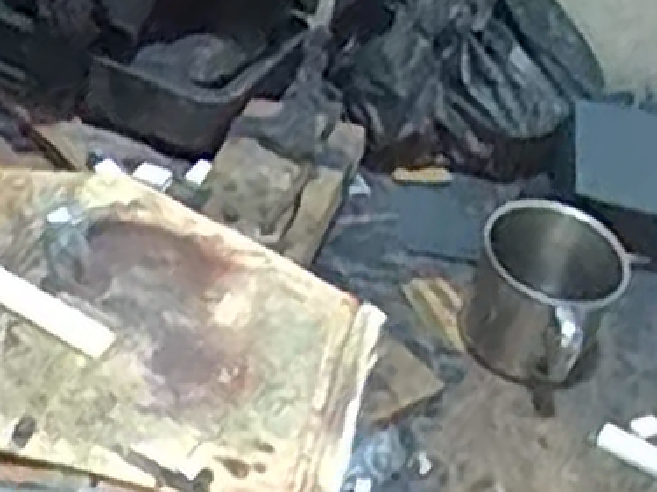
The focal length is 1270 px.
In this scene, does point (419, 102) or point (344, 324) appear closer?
point (344, 324)

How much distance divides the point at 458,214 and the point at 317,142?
0.110m

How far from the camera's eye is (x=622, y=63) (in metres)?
1.027

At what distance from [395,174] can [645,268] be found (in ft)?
0.569

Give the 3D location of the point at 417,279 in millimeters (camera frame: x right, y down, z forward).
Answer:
(53, 20, 759)

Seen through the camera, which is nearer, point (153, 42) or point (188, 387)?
point (188, 387)

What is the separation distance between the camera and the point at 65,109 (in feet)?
2.622

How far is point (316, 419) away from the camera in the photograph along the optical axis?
23.83 inches

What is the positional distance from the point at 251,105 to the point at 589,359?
0.257 m

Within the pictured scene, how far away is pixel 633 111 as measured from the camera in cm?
81.0

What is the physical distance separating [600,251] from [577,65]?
163 millimetres

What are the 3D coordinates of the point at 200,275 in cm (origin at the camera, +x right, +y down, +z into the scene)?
(-6.6, 1.5, 65.7)

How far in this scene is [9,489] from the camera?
552 mm

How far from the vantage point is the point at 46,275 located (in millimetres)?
639

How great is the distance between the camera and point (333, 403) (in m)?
0.612

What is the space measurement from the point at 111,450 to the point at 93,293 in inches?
3.93

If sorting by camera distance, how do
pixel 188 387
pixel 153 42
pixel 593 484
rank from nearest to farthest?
pixel 188 387
pixel 593 484
pixel 153 42

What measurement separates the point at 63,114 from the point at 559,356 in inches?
13.52

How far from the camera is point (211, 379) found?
0.606m

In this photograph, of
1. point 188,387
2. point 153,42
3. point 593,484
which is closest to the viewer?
point 188,387

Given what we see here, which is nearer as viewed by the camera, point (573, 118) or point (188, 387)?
point (188, 387)

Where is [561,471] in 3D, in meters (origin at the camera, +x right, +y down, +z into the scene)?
(0.126, 0.122, 0.686)

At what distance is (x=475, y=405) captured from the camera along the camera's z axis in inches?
27.90
